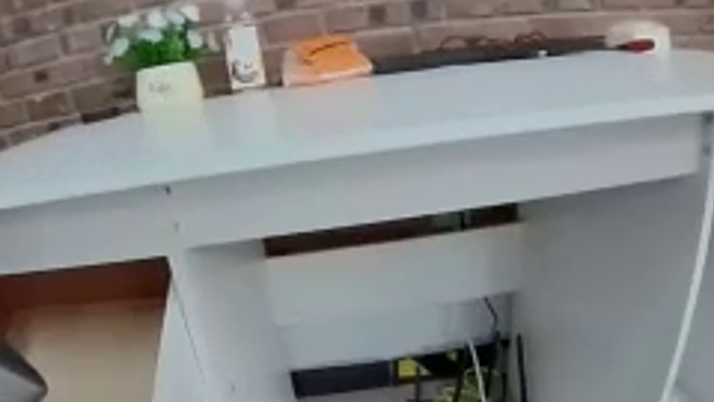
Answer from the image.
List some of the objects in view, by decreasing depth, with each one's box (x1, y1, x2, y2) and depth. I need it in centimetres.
- orange packet: [283, 36, 372, 86]; 77.5 cm
- potted plant: [104, 3, 208, 110]; 76.6 cm
- white roll: [604, 21, 672, 54]; 68.9 cm

